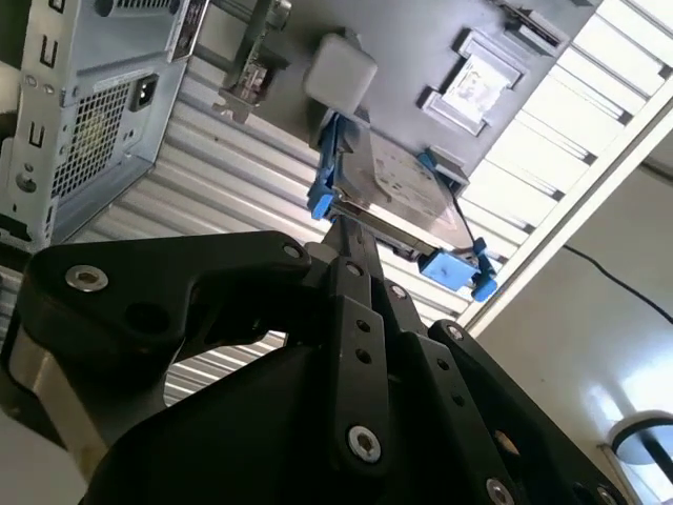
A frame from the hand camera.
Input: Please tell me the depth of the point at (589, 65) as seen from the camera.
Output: Looks like 32.2 cm.
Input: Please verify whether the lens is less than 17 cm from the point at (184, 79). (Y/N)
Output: N.
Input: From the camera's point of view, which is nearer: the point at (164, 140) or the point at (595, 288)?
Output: Going with the point at (164, 140).
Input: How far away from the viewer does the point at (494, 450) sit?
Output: The camera is 7.2 cm from the point at (494, 450).
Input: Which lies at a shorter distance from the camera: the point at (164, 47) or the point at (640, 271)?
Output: That would be the point at (164, 47).
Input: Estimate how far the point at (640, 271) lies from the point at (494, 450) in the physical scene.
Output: Just about 164.2 cm.
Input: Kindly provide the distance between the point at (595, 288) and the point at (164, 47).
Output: Straight line: 156.1 cm.
